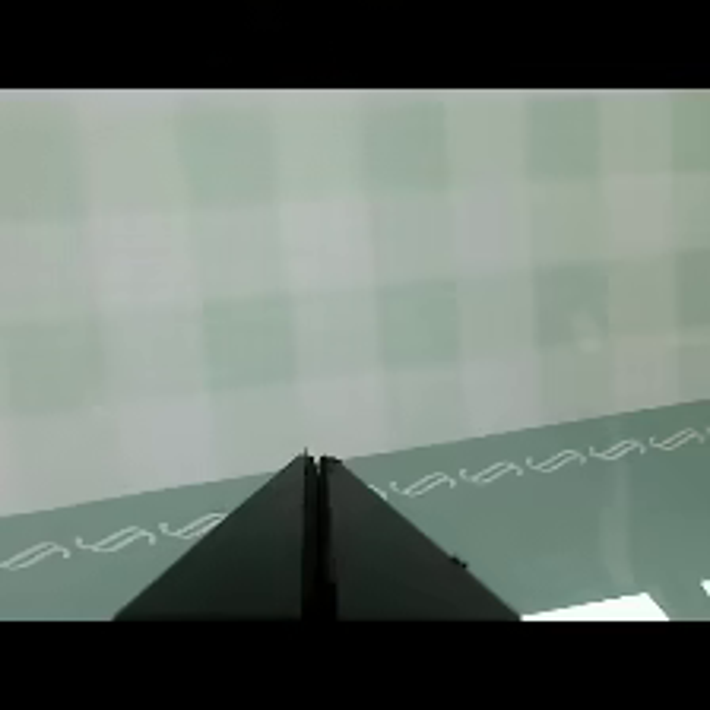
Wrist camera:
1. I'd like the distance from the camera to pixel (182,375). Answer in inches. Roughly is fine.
Its depth is about 12 inches.
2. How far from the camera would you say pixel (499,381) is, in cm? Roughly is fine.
The depth is 36 centimetres.
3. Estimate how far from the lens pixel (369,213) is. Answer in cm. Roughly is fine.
33 centimetres, roughly.
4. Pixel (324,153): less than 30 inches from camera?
yes
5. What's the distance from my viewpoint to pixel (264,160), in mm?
I'd estimate 313 millimetres.
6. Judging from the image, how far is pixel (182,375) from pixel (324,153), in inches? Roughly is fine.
Roughly 4 inches.
